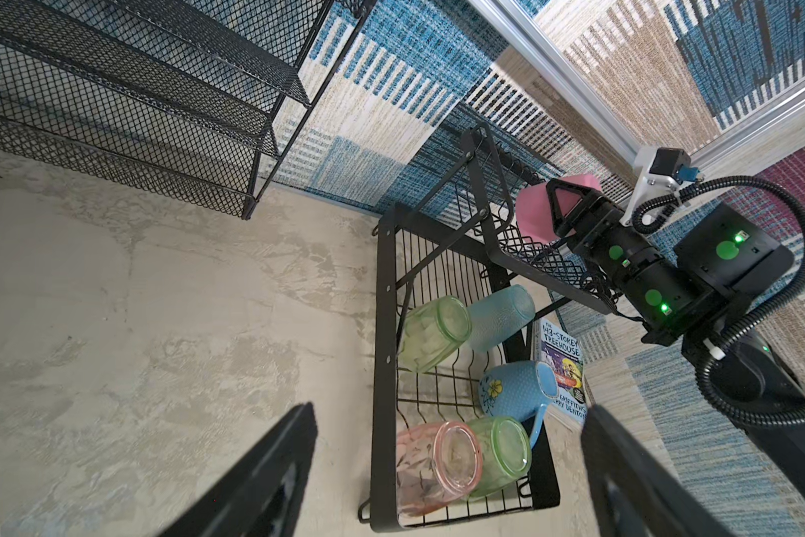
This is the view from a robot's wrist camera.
**Question:** Determine the axial distance between the fingertips and the translucent peach-pink tumbler. Roughly is fine.
**Answer:** About 14 cm

**Question:** How far off is the opaque pink cup from the hand's fingertips? Roughly is fine.
**Answer:** About 38 cm

**Question:** how about the translucent peach-pink tumbler, up or down from the gripper axis in the gripper cam?
**Answer:** Down

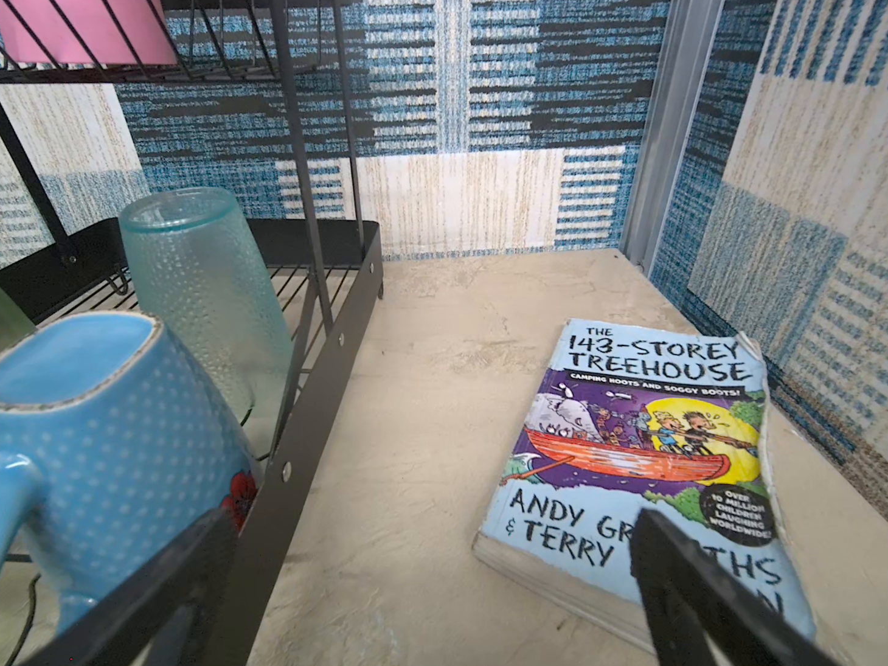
**Question:** Determine the axial distance between the fingertips and the paperback book at (644, 436). Roughly is fine.
**Answer:** About 12 cm

**Question:** How far off is the mug at (107, 418) from the hand's fingertips? Roughly is fine.
**Answer:** About 11 cm

